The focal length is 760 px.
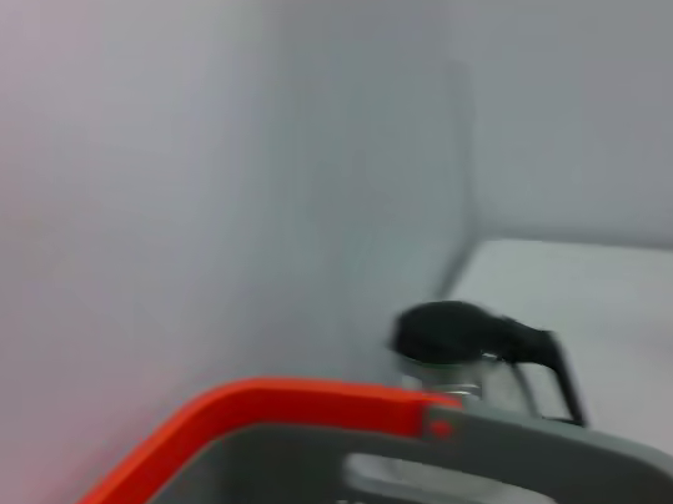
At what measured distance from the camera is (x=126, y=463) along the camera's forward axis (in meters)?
0.349

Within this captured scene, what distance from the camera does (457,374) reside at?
0.524 m

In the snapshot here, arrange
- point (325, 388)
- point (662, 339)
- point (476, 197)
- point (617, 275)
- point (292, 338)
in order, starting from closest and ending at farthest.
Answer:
point (325, 388) → point (292, 338) → point (662, 339) → point (617, 275) → point (476, 197)

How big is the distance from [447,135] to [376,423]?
20.26 inches

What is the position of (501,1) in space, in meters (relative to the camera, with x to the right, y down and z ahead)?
(0.171, -0.261, 0.803)

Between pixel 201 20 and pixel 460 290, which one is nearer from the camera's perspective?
pixel 201 20

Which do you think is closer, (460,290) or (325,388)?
(325,388)

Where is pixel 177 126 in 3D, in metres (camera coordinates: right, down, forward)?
(-0.081, -0.064, 0.390)

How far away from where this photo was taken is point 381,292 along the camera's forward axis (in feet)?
2.185

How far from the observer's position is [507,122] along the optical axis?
0.862m

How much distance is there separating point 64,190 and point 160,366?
0.367ft

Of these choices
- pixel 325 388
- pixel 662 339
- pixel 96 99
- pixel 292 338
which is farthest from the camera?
pixel 662 339

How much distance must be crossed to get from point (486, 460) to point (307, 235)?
223 mm

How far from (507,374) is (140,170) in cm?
31.6

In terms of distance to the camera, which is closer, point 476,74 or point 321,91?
point 321,91

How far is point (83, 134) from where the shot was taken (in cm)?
33.4

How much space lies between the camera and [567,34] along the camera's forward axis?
2.591ft

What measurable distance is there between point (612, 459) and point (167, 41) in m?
0.282

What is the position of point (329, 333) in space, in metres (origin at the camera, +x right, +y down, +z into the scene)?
(-0.006, 0.062, 0.572)

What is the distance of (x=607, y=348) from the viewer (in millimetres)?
693

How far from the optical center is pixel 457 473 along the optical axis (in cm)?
40.0

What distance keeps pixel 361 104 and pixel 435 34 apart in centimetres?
23.4

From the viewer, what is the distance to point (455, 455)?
0.366 meters
